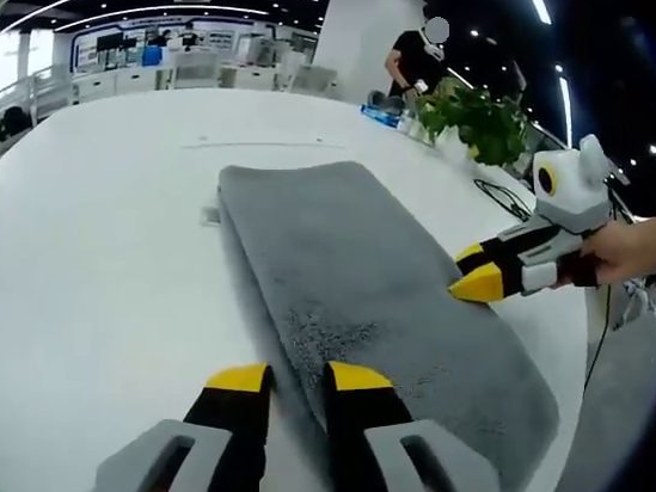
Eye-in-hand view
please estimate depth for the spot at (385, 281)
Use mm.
~172 mm
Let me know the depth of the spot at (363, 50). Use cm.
~238.0 cm
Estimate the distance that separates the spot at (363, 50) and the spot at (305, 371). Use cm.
~335.5 cm
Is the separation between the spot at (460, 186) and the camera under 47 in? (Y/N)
Y
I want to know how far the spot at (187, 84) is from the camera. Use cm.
~181.5 cm
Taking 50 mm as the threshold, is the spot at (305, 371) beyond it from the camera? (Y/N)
Y
